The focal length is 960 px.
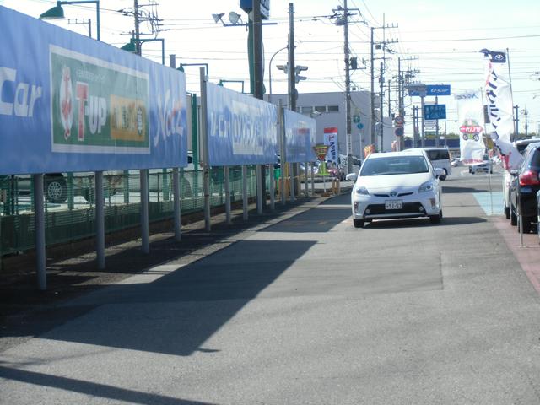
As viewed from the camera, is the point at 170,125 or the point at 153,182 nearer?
the point at 170,125

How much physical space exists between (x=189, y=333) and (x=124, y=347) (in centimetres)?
73

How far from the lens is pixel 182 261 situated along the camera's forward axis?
1495cm

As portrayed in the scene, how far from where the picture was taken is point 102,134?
13.5 metres

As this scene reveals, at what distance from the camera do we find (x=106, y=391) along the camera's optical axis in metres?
6.43

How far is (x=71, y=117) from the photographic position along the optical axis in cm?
1216

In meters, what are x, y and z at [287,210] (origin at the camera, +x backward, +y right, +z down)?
(-29.70, 0.54, 0.25)

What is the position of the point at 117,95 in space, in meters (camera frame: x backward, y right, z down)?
(-14.27, -2.27, -1.59)

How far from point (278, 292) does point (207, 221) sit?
10.3 meters

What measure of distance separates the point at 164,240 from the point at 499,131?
7439 millimetres

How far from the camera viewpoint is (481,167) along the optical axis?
67.4 meters

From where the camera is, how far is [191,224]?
2375cm

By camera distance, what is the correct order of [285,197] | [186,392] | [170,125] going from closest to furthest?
[186,392], [170,125], [285,197]

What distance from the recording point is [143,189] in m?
16.4

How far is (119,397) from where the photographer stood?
20.5 feet

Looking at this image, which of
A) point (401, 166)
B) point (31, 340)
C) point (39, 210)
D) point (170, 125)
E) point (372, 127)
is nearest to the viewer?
point (31, 340)

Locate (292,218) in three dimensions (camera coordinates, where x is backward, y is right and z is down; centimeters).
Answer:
(-2533, 59, 41)

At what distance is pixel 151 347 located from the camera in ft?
26.1

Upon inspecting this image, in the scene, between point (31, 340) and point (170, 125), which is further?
point (170, 125)

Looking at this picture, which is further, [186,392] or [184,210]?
[184,210]

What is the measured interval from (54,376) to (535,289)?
558cm

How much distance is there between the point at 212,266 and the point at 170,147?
4093mm

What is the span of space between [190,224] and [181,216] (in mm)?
644
